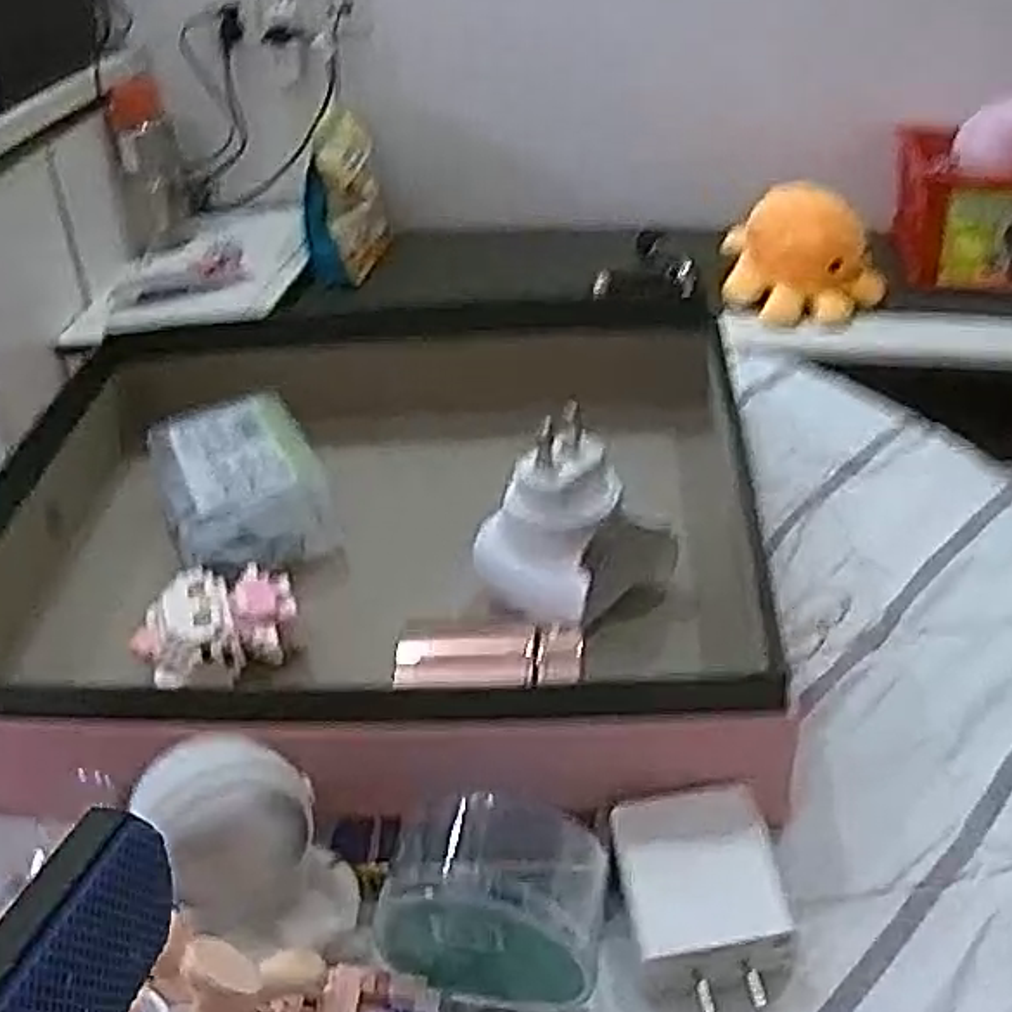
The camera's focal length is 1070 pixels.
Question: To push the white charger off the nearer of the photo's left and right edges, which side of it do I poke, right or left?
Answer: left

Question: Is the strip of image to the left of the white charger narrower than the strip to its right?
Answer: no

Question: By the rule that equal-sized things look smaller with distance, which of two equal-sized objects at these positions would seem largest, the orange plush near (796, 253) or the white charger?
Answer: the white charger

Question: If the orange plush were slid straight up to the top edge of the photo, would it still be in the left half?
Answer: no

